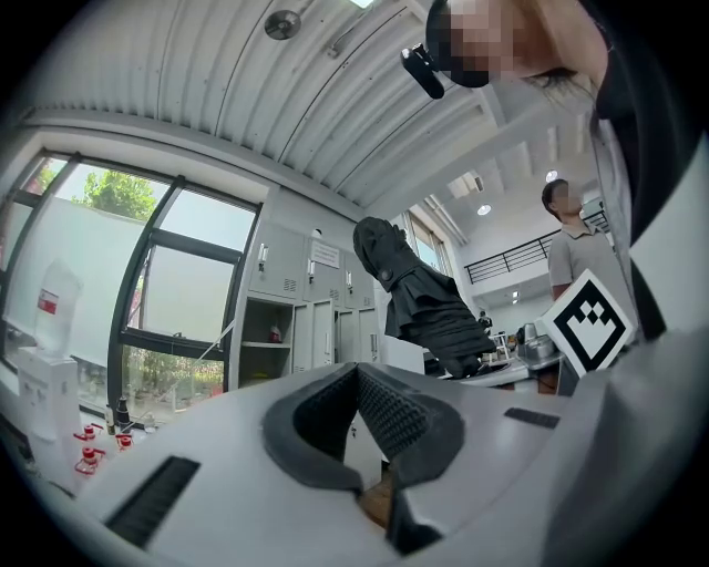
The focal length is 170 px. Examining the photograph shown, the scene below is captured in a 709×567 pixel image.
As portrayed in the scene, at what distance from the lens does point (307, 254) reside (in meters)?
0.998

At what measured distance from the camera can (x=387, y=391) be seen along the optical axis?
7.7 cm

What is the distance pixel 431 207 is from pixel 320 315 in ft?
17.625

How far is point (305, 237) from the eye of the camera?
1022 millimetres

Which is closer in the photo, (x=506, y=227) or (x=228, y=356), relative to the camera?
(x=228, y=356)

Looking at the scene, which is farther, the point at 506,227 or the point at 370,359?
the point at 506,227

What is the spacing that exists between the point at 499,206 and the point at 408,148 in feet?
20.931

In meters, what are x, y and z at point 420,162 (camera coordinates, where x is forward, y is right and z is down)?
(1.500, 0.700, -1.307)

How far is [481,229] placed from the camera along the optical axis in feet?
18.160

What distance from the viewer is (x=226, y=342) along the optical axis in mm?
1073

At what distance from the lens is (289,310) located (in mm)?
951

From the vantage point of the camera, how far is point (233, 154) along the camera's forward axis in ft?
3.624

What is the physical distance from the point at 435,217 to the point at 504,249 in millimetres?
2964

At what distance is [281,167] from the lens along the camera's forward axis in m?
1.444

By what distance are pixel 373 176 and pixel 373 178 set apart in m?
0.029

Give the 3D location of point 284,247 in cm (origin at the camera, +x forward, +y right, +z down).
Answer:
(90.7, -40.9, -20.7)

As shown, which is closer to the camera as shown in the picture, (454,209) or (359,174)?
(359,174)

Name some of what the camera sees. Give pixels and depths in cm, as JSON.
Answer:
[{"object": "umbrella", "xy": [427, 299], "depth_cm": 17.0}]
